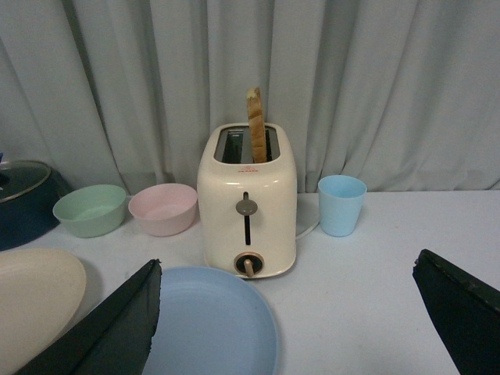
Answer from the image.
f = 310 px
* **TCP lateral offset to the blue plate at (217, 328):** 1.9 in to the left
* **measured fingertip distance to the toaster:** 10.4 in
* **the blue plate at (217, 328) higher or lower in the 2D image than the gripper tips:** lower
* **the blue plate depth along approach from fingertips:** 6.4 in
